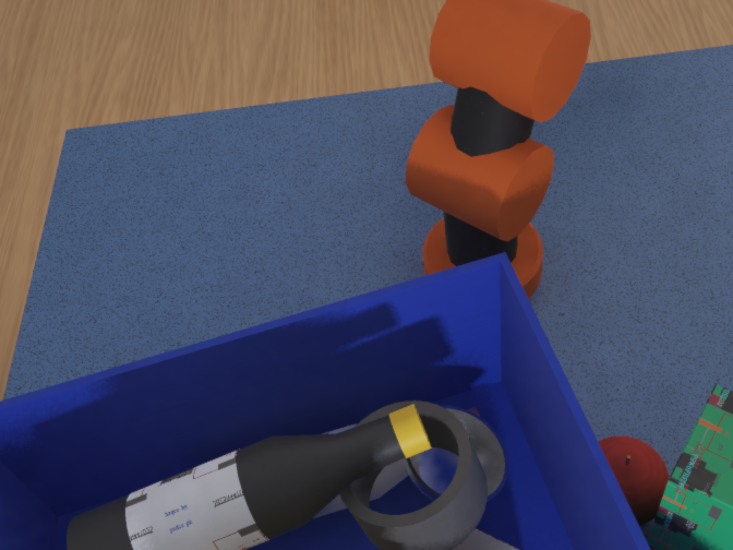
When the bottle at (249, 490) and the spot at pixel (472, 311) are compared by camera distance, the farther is the spot at pixel (472, 311).
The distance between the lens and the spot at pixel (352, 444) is 21.7 inches.
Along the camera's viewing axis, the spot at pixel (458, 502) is 21.7 inches out.
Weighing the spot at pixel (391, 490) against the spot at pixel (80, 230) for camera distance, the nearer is the spot at pixel (391, 490).
